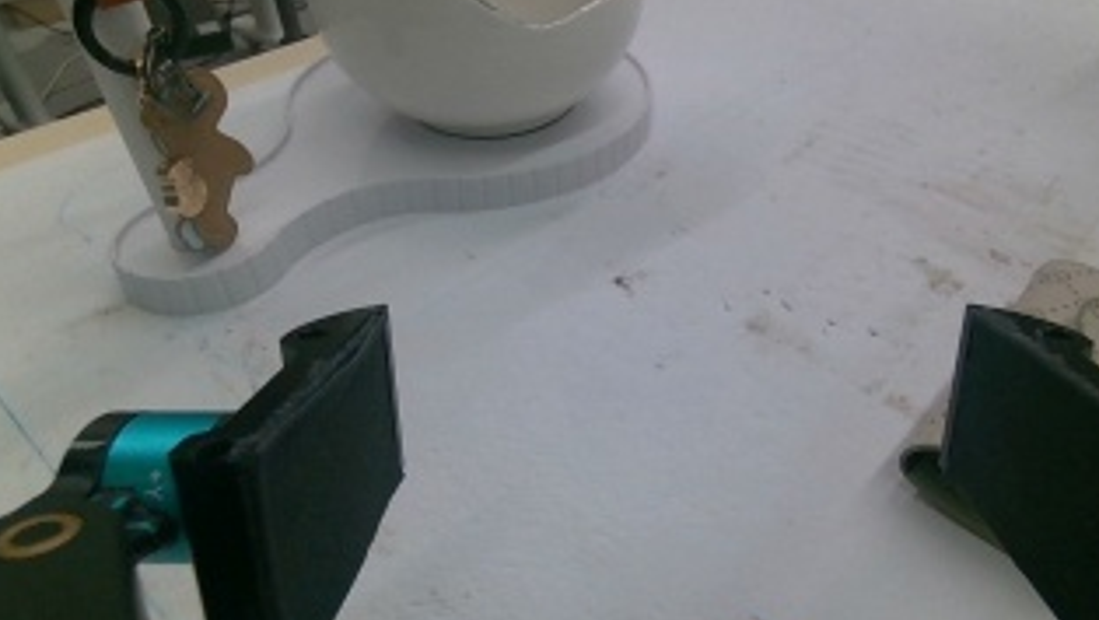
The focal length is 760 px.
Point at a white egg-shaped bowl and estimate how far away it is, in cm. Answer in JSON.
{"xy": [474, 15], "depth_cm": 26.3}
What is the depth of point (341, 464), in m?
0.09
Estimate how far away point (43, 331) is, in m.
0.25
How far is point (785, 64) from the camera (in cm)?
42.0
